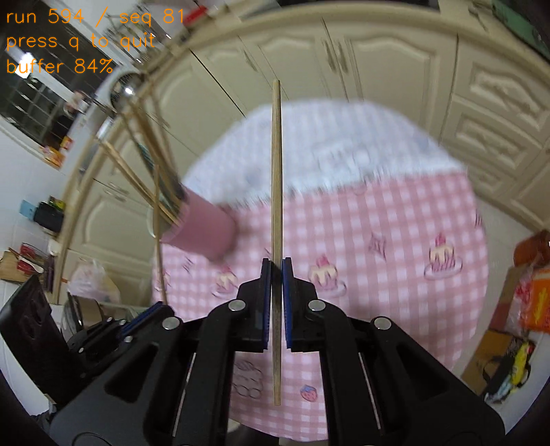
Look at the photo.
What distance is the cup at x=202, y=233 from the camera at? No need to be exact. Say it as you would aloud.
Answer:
Twenty-seven centimetres.
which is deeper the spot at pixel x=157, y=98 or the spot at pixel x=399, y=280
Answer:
The spot at pixel x=157, y=98.
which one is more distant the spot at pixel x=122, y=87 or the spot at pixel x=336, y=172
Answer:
The spot at pixel x=122, y=87.
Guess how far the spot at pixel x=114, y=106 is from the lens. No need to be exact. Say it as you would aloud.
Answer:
Ninety-one centimetres.
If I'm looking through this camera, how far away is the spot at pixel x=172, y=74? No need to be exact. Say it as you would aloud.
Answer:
Eighty-six centimetres.
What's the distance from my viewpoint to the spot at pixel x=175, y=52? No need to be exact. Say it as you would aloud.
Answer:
Eighty-three centimetres.
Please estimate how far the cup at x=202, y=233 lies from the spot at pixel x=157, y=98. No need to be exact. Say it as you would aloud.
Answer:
One hundred two centimetres.
